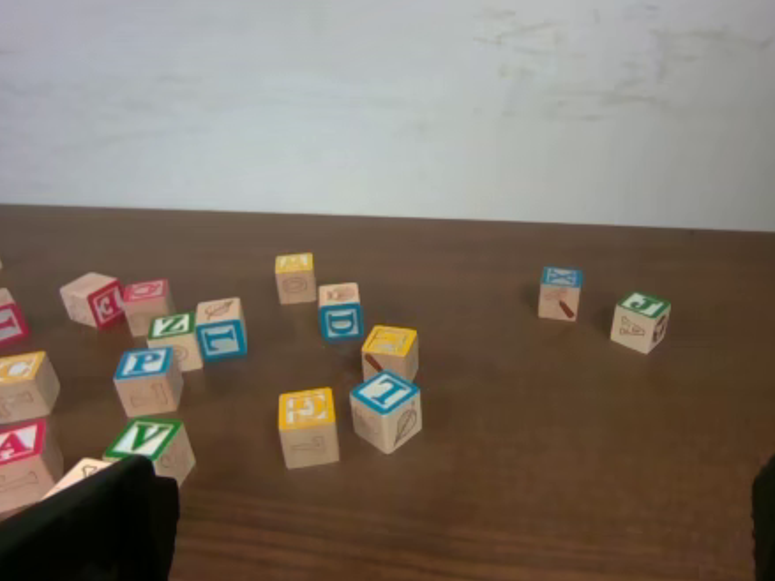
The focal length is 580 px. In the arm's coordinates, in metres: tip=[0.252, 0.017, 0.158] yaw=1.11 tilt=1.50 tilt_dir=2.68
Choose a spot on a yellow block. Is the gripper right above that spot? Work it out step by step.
Yellow block: at (309, 405)
Spot straight below the gripper: below the image
Gap right in the image ≈ -0.079 m
Gap up in the image ≈ 0.190 m
Image right, in the arm's axes = (cos(yaw), sin(yaw)) = (cos(1.11), sin(1.11)) = (0.445, 0.896)
Image up, in the arm's axes = (-sin(yaw), cos(yaw)) = (-0.896, 0.445)
Move = gap right × image right + gap up × image up = -0.079 × (0.445, 0.896) + 0.190 × (-0.896, 0.445) = (-0.205, 0.014) m
Goal = tip + move = (0.252, 0.017) + (-0.205, 0.014) = (0.047, 0.031) m
Length of the move = √((-0.205)² + 0.014²) = 0.205 m
Lined up (within 0.02 m)? 0.205 ≥ 0.02, so no
